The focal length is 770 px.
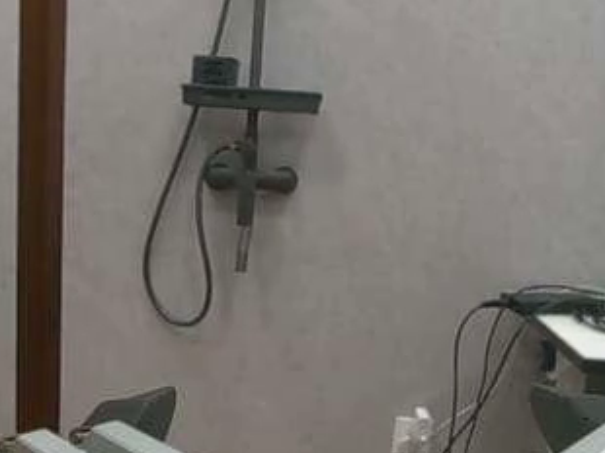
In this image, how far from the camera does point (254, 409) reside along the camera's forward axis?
171.6cm

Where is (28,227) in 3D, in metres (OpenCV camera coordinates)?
(-0.298, 0.001, 0.843)

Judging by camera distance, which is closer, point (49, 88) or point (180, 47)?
point (49, 88)

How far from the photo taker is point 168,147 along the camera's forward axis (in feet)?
5.419

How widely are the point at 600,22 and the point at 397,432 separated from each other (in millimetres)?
985

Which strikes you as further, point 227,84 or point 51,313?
point 227,84

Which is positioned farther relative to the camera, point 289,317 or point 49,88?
point 289,317

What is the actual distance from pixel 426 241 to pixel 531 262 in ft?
0.772

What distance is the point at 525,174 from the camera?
1645mm

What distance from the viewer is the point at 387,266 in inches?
65.88

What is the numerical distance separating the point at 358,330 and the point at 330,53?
1.971 ft

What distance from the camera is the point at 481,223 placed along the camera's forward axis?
5.443 feet

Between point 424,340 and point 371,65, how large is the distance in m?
0.607

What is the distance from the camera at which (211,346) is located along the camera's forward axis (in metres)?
1.702

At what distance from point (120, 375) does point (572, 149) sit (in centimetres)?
110.3

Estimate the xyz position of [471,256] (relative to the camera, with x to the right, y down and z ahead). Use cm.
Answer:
(36.8, 6.5, 166.7)

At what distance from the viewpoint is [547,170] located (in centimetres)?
164.3

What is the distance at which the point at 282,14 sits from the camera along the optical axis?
1.617 m

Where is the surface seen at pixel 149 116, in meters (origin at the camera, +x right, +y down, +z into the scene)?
(-0.325, -0.236, 1.646)

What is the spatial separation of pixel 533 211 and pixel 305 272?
510mm

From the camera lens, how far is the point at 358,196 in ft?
5.437
